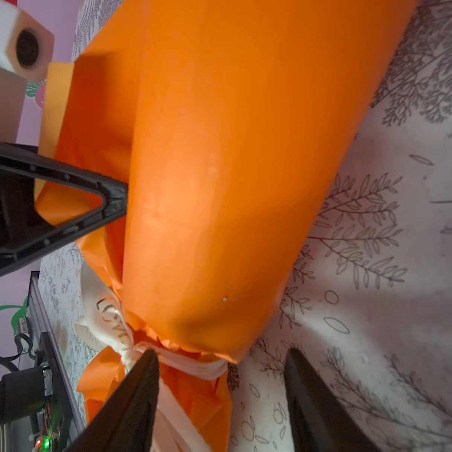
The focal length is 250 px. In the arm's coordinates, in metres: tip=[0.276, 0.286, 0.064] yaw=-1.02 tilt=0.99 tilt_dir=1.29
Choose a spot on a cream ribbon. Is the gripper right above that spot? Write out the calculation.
Cream ribbon: pixel (115, 325)
Going straight down, the gripper lands at: (290, 339)
Offset right in the image ~ -0.071 m
Offset up in the image ~ 0.006 m
Image right, in the arm's axes = (cos(yaw), sin(yaw)) = (cos(-1.02), sin(-1.02)) = (0.523, -0.852)
Image up, in the arm's axes = (-sin(yaw), cos(yaw)) = (0.852, 0.523)
Move = offset right * image right + offset up * image up = -0.071 * (0.523, -0.852) + 0.006 * (0.852, 0.523) = (-0.032, 0.064) m
New position = tip + move = (0.276, 0.286) + (-0.032, 0.064) = (0.244, 0.350) m
Distance to move = sqrt((-0.032)**2 + 0.064**2) = 0.072 m
Lined up (within 0.02 m)? 0.072 >= 0.02, so no
